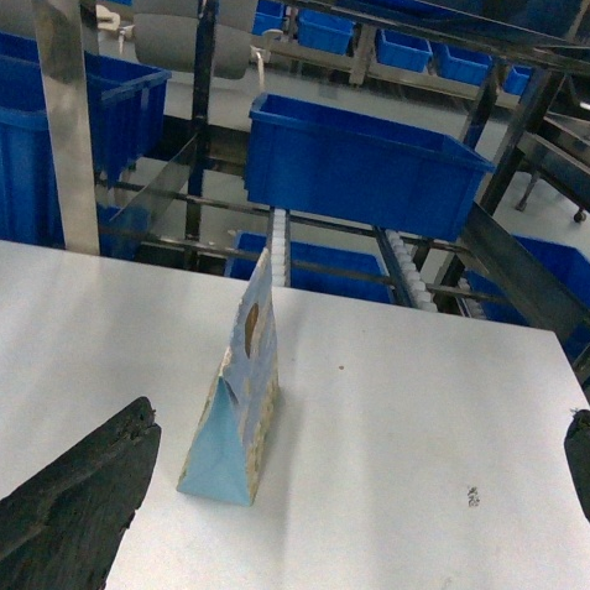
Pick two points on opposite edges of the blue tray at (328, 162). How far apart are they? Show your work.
Physical size ~ 44.0 cm
Edges: (249, 145), (474, 194)
Apparent size = sqrt((474 - 249)**2 + (194 - 145)**2) = 230 px
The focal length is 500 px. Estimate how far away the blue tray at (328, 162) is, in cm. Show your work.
Depth = focal length * physical size / apparent size = 500 * 44.0 / 230 = 95.7 cm
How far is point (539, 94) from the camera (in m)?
1.039
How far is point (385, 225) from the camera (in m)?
0.988
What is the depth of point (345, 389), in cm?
47.8
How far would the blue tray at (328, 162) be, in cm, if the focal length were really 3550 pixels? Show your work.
Depth = focal length * physical size / apparent size = 3550 * 44.0 / 230 = 679.1 cm
